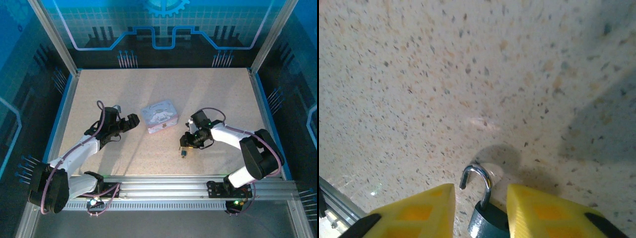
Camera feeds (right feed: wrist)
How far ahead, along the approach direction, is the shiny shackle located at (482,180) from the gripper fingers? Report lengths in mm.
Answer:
18 millimetres
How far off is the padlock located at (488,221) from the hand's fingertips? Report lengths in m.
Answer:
0.027 metres
